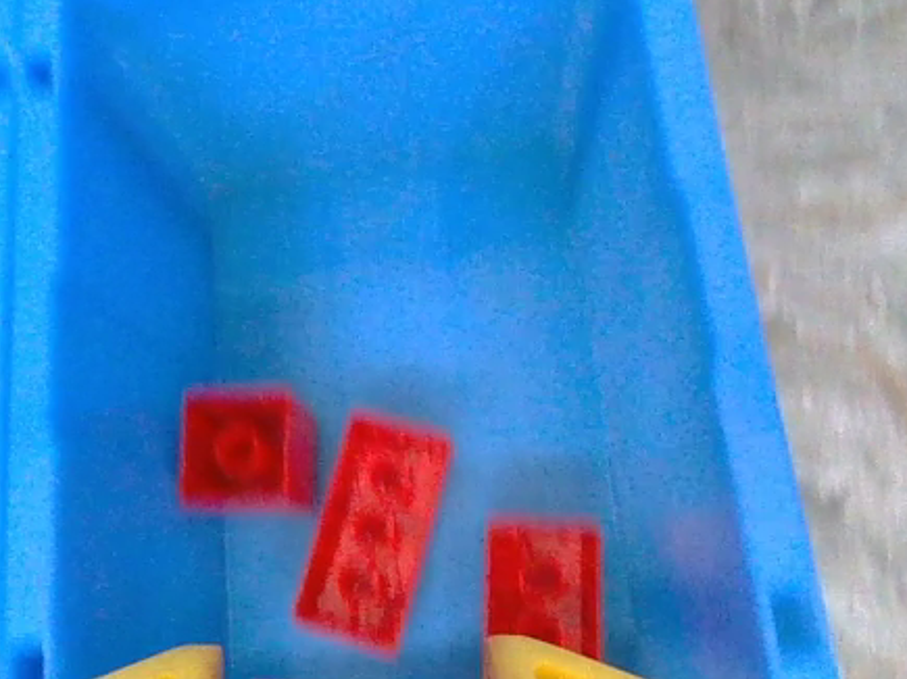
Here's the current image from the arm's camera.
Answer: to be horizontally centred in the photo, the red studded plastic brick at pixel <247, 448> moves right.
Horizontal move in the image needed to bring the red lego at pixel <386, 488> to the red studded plastic brick at pixel <247, 448>: left.
